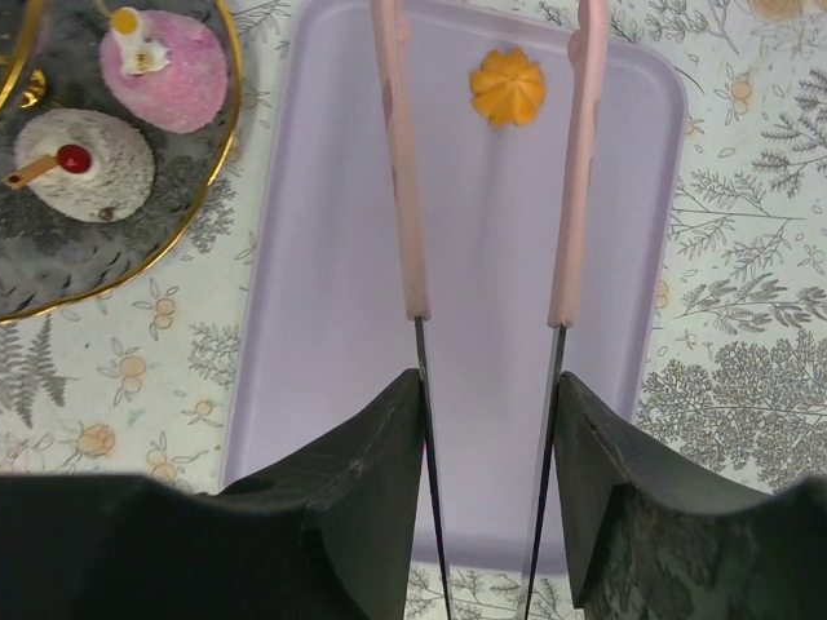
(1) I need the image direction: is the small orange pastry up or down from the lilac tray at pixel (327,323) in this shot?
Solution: up
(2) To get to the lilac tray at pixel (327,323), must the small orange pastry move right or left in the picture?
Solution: left
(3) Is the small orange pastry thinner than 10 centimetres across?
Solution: yep
